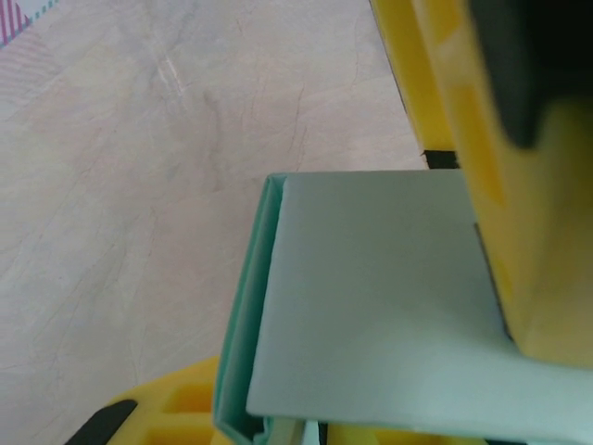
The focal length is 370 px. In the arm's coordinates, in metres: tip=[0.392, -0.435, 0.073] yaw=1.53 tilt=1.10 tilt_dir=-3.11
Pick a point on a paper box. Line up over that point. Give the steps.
Paper box: pixel (371, 297)
Going straight down, the gripper lands at: (294, 361)
Gap right in the image: about 0.017 m
Gap up in the image: about -0.006 m (measured parallel to the ground, though from here the point appears above the landing spot)
Image right, in the arm's axes = (cos(yaw), sin(yaw)) = (cos(1.53), sin(1.53)) = (0.041, 0.999)
Image up, in the arm's axes = (-sin(yaw), cos(yaw)) = (-0.999, 0.041)
Move = gap right * image right + gap up * image up = 0.017 * (0.041, 0.999) + (-0.006) * (-0.999, 0.041) = (0.007, 0.017) m
Goal = tip + move = (0.392, -0.435) + (0.007, 0.017) = (0.399, -0.418) m
Distance to move = sqrt(0.007^2 + 0.017^2) = 0.018 m
Lined up before the move (within 0.02 m)? 0.018 < 0.02, so yes
